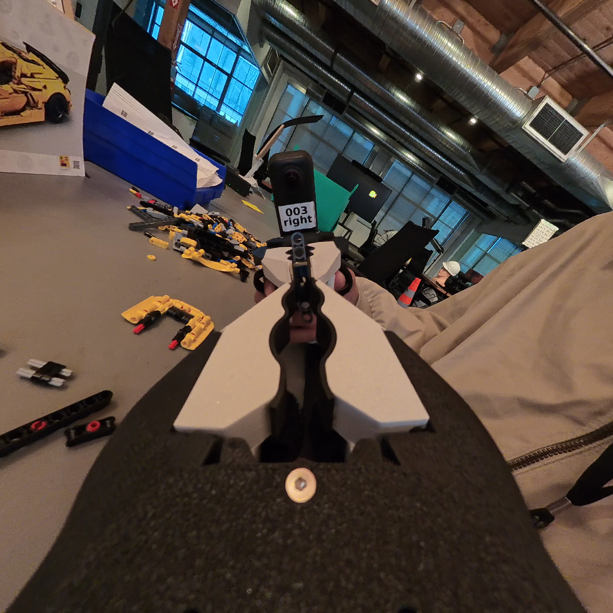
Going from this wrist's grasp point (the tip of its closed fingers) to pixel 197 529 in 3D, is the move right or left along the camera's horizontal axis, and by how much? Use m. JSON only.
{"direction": "left", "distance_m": 0.019}

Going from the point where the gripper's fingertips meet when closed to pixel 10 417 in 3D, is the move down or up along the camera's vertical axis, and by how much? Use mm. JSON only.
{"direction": "down", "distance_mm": 74}

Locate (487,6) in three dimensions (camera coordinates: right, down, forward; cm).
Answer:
(198.6, -329.2, 282.0)

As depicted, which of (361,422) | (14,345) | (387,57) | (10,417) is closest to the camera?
(361,422)

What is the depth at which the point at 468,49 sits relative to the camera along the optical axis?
2.745 metres

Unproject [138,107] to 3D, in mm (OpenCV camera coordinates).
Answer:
(-381, -452, 584)

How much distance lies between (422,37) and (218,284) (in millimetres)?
3855

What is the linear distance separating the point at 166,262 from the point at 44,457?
0.261 m

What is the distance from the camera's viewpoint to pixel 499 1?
271.1 cm

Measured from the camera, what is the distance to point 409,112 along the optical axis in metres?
4.337

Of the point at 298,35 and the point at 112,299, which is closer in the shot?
the point at 112,299

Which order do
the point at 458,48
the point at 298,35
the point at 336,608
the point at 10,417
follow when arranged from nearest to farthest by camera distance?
1. the point at 336,608
2. the point at 10,417
3. the point at 458,48
4. the point at 298,35

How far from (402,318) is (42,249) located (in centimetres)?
42.2

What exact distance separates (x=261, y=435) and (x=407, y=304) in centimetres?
228.8

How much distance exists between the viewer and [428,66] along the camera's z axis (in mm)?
2955

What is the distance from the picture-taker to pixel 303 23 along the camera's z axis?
13.130 feet

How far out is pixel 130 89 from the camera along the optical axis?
112.6cm

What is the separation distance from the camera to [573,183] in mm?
3247

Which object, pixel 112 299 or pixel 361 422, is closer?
pixel 361 422

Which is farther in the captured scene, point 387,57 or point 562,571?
point 387,57

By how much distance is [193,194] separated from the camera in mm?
521

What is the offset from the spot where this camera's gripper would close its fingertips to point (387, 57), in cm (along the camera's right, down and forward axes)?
(122.5, -376.7, 375.5)

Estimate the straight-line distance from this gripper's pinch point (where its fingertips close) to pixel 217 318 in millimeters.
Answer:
186

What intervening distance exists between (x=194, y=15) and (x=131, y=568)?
24.217 feet

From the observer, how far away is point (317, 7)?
3815mm

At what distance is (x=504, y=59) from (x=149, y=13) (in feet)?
17.366

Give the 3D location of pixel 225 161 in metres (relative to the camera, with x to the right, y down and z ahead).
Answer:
(-0.501, -0.898, 1.587)
